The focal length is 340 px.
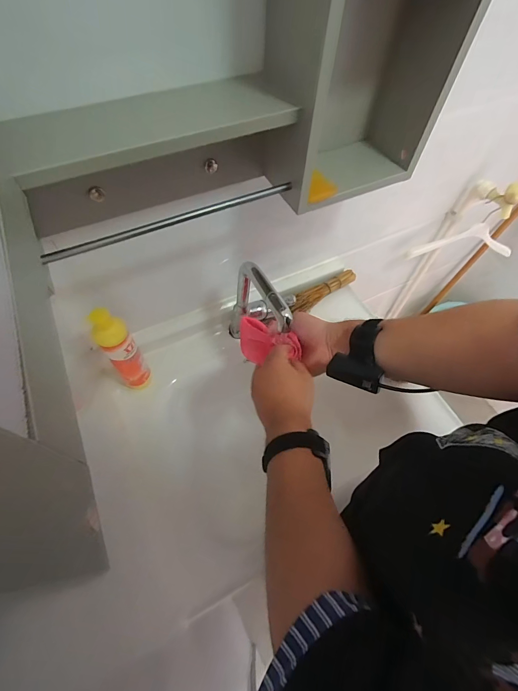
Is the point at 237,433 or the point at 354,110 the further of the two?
the point at 237,433

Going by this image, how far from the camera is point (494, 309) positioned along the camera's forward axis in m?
0.36

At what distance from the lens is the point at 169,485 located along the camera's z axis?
0.64m

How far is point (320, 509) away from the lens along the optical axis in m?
0.35

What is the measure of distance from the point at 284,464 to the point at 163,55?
49.9 centimetres

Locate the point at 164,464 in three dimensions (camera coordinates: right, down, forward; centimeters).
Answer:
(-18.7, 23.6, 66.7)

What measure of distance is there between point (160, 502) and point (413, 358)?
0.50 metres

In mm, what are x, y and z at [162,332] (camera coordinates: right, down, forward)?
(-208, -27, 724)

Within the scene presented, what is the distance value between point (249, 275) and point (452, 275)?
1.14 m

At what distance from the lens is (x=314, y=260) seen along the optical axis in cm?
88.1

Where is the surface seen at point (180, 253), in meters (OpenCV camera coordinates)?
(-0.147, -0.172, 0.632)

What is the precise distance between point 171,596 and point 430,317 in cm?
53.5

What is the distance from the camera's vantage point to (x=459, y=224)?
926 mm

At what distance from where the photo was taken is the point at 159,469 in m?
0.66

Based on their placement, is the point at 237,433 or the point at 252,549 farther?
the point at 237,433

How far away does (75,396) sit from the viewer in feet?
2.14

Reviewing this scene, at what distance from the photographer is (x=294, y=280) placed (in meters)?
0.80

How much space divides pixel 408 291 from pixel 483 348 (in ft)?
3.62

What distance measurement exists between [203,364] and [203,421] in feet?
0.42

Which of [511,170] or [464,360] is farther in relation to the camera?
[511,170]

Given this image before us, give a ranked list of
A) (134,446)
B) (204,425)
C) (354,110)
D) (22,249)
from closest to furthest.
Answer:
(22,249) → (354,110) → (134,446) → (204,425)

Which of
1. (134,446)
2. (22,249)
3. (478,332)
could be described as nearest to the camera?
(478,332)

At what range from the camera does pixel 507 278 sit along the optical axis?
1.26m
